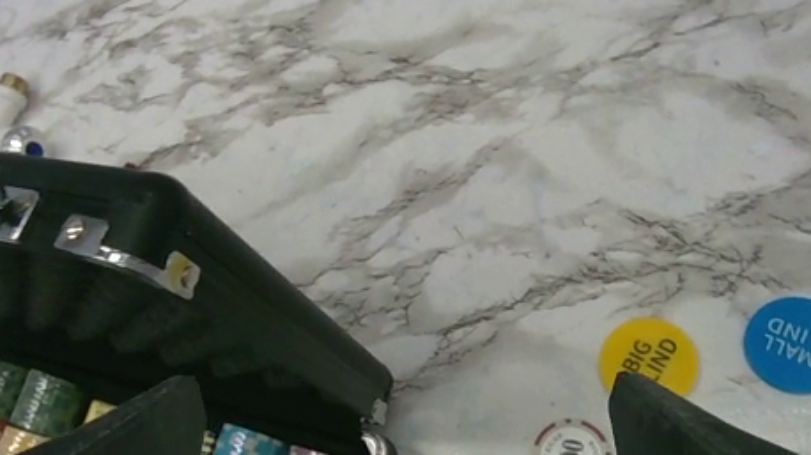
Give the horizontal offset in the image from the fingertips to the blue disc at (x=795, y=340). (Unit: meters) 0.191 m right
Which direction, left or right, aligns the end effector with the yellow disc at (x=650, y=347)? Right
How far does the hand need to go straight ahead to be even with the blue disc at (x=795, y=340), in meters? 0.127 m
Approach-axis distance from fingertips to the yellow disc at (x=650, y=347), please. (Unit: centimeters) 13.6 cm
